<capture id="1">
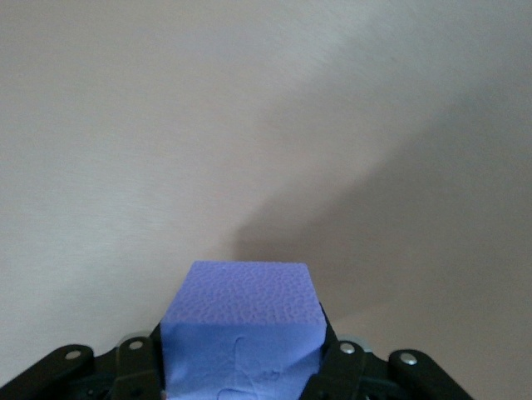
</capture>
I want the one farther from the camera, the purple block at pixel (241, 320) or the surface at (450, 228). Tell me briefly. The more distant is the surface at (450, 228).
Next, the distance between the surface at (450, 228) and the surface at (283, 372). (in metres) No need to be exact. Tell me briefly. The distance is about 0.14 m.
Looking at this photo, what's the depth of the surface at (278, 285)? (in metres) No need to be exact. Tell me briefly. Its depth is about 0.14 m.
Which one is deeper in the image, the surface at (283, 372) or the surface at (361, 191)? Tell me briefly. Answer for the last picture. The surface at (361, 191), by depth.
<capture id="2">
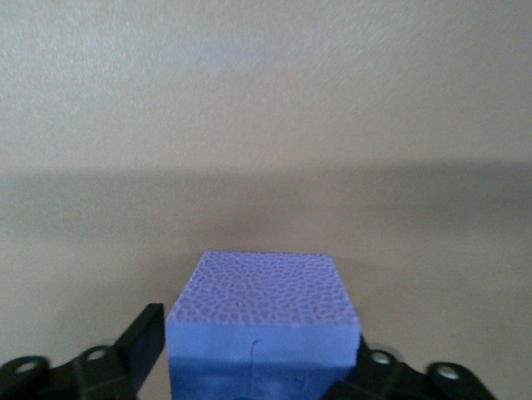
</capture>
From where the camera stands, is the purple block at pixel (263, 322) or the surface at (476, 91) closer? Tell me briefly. That's the purple block at pixel (263, 322).
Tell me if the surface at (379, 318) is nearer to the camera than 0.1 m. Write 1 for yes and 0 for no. 0
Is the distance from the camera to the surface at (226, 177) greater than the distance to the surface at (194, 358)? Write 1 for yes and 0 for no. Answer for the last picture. 1
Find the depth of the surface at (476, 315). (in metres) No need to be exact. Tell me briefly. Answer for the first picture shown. Maybe 0.21 m.
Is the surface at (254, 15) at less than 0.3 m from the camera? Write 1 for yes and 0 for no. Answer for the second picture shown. 1
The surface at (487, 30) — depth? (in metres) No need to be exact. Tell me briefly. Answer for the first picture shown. Approximately 0.18 m.
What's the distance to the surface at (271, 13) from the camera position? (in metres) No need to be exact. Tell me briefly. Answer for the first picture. Approximately 0.18 m.
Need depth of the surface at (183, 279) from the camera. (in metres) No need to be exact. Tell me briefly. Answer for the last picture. It's roughly 0.15 m from the lens.
